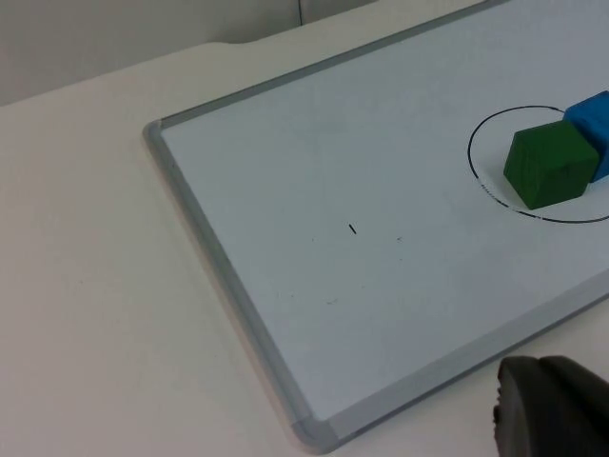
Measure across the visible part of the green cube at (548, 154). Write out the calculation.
True size ≈ 6.5 cm
Edge pixels: (541, 127), (561, 201)
Size in the image = √((561 − 541)² + (201 − 127)²) = 77 px
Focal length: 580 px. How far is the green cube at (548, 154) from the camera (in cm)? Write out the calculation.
Depth = focal length × true size / size in the image = 580 × 6.5 / 77 = 49.0 cm
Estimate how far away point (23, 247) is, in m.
0.525
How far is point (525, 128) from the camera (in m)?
0.578
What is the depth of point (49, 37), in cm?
64.7
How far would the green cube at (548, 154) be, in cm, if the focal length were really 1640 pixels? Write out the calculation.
Depth = focal length × true size / size in the image = 1640 × 6.5 / 77 = 138.4 cm
